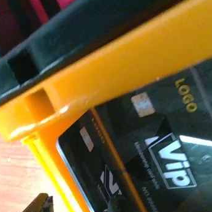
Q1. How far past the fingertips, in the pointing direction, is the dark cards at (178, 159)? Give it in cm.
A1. I'd say 2.2 cm.

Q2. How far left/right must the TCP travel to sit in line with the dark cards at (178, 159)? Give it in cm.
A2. 4.5 cm right or so.

